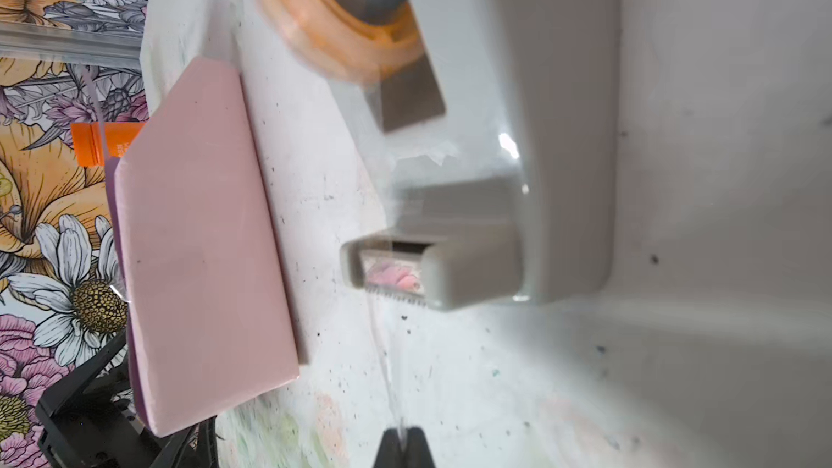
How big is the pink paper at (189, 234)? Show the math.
Physical span ≈ 17.2 cm
Edges: (163, 101), (223, 410)
Apparent span = √((223 − 163)² + (410 − 101)²) = 315 px
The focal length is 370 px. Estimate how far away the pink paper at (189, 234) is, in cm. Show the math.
Distance = focal length × physical span ÷ apparent span = 370 × 17.2 ÷ 315 = 20.2 cm
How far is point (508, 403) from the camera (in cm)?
11.3
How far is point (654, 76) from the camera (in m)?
0.070
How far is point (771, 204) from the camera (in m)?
0.061
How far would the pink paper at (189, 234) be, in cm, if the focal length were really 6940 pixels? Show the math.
Distance = focal length × physical span ÷ apparent span = 6940 × 17.2 ÷ 315 = 378.9 cm
